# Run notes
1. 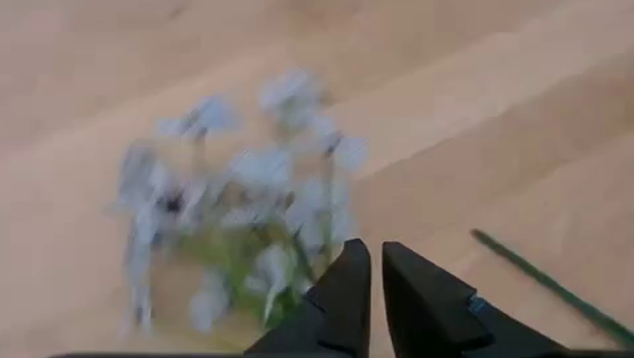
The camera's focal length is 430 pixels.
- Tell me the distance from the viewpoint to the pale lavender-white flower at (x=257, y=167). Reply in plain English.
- The pale lavender-white flower at (x=257, y=167) lies at roughly 25.4 centimeters from the camera.
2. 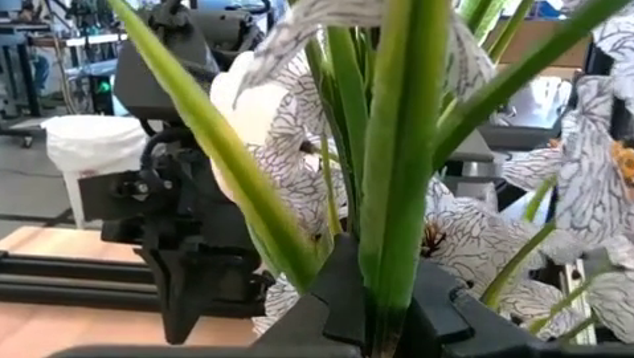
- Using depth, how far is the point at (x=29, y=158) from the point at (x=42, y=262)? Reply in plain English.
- A straight line from the point at (x=29, y=158) to the point at (x=42, y=262) would be 326.1 centimeters long.
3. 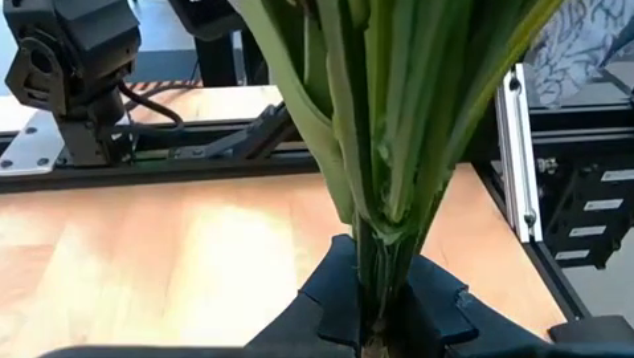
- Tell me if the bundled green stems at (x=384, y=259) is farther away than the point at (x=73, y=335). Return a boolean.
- False
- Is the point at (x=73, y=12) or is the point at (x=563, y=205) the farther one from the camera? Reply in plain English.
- Between the point at (x=73, y=12) and the point at (x=563, y=205), the more distant from the lens is the point at (x=563, y=205).
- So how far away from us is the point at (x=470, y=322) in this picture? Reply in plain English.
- The point at (x=470, y=322) appears at a camera distance of 6.2 centimeters.
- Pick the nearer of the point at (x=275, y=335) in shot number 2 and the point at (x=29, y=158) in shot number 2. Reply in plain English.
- The nearer to the camera, of the point at (x=275, y=335) in shot number 2 and the point at (x=29, y=158) in shot number 2, is the point at (x=275, y=335) in shot number 2.
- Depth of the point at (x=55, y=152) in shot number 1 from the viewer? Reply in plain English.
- The point at (x=55, y=152) in shot number 1 is at a depth of 24.2 centimeters.
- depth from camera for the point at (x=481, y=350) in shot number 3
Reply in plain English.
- The scene depth at the point at (x=481, y=350) in shot number 3 is 5.5 centimeters.
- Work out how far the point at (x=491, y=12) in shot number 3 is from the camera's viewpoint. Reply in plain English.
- The camera sees the point at (x=491, y=12) in shot number 3 at a depth of 5.8 centimeters.
